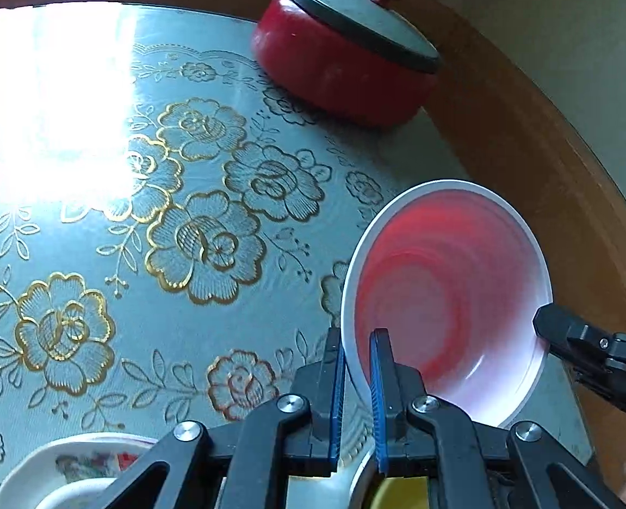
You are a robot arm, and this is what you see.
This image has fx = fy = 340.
measured depth of the red lidded pot at 347,71 ... 41 centimetres
pixel 142,268 depth value ... 25 centimetres
estimated depth of pixel 342,57 ... 40 centimetres
real distance the red bowl at 444,299 to the red lidded pot at 347,71 ... 37 centimetres
larger camera distance pixel 607,192 or the red bowl at 444,299 ... pixel 607,192
pixel 212,214 depth value ... 31 centimetres
pixel 87,100 distance from viewpoint ... 30 centimetres
pixel 342,57 to pixel 607,192 straight line ... 104 centimetres
